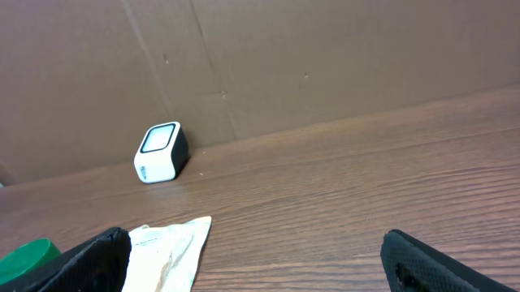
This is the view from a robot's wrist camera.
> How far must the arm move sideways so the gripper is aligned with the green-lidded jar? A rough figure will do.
Close to 25 cm to the left.
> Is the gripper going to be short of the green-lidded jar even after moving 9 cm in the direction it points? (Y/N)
Y.
